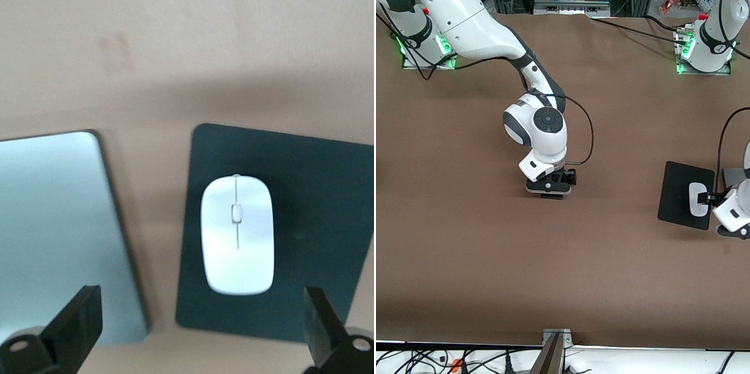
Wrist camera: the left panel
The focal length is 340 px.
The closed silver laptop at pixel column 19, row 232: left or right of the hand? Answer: left
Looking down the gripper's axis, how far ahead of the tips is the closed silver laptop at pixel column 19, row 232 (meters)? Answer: 0.129
